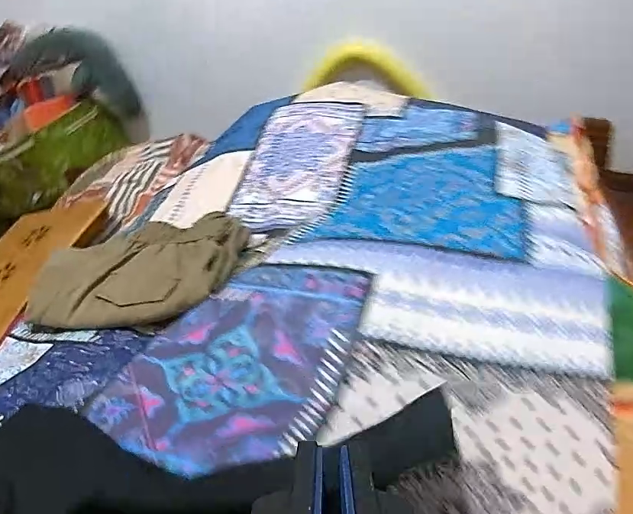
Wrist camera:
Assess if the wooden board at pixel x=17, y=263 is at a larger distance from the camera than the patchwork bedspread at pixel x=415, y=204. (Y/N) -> Y
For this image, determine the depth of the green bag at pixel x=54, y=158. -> 154.6 cm
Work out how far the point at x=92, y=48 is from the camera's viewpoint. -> 157.2 cm
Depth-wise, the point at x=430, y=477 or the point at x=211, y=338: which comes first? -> the point at x=430, y=477
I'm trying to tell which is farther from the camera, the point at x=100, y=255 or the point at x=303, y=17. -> the point at x=303, y=17
